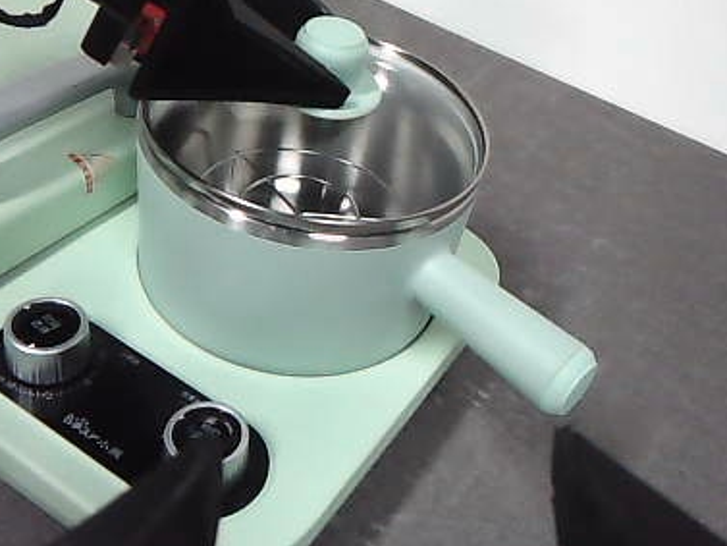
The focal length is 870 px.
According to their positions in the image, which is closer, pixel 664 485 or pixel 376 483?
pixel 376 483

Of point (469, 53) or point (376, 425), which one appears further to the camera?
point (469, 53)

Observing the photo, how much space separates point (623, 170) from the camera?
676mm

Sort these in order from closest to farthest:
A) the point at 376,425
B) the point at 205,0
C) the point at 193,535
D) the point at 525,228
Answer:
the point at 193,535 < the point at 205,0 < the point at 376,425 < the point at 525,228

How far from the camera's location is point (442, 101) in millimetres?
416

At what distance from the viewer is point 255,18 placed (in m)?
0.342

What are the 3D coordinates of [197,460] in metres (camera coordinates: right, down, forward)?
(-0.021, 0.024, 0.111)

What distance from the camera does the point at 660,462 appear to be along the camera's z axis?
0.468 m

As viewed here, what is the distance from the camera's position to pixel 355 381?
0.399 meters

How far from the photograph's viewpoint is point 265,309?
0.367 meters

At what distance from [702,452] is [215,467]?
0.422 metres

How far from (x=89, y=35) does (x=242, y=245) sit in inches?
4.05

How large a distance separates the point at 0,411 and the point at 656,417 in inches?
13.41

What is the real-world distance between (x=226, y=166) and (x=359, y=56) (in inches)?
4.15

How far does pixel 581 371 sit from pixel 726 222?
369mm

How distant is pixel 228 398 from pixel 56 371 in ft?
0.231

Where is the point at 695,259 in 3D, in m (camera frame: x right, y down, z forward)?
(0.233, -0.010, 0.607)

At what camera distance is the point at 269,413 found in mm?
378

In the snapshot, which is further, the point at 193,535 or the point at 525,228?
the point at 525,228

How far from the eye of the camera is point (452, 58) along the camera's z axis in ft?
2.498

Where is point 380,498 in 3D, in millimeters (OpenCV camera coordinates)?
(8, 109, 421)

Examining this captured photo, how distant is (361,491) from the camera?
1.384 feet

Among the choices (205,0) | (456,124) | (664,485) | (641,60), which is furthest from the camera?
(641,60)
